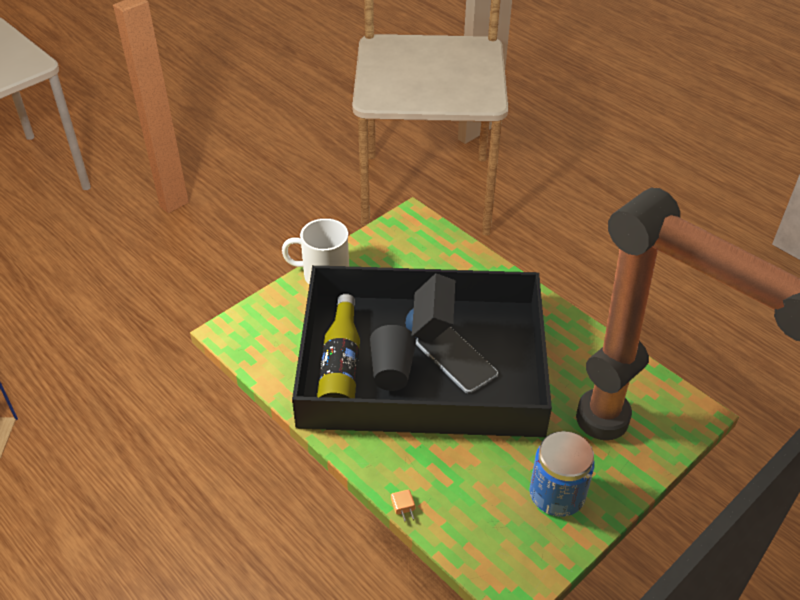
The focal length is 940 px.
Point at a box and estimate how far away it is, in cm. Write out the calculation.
Pixel: (433, 308)
Edges: (431, 341), (436, 273)
Size in pixels = √((436 - 431)² + (341 - 273)²) = 68 px
Actual size ≈ 11.2 cm
Depth = focal length · actual size / size in pixels = 940 · 11.2 / 68 = 154.8 cm
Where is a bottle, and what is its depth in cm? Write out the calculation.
Pixel: (340, 353)
Edges: (324, 344), (358, 348)
Size in pixels = √((358 - 324)² + (348 - 344)²) = 34 px
Actual size ≈ 5.8 cm
Depth = focal length · actual size / size in pixels = 940 · 5.8 / 34 = 160.4 cm
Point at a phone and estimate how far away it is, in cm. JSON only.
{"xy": [459, 360], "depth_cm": 158.4}
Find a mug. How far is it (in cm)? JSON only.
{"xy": [320, 239], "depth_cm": 173.2}
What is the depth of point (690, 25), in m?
3.849
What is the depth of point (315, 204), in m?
3.041
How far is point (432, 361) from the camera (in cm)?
159.3
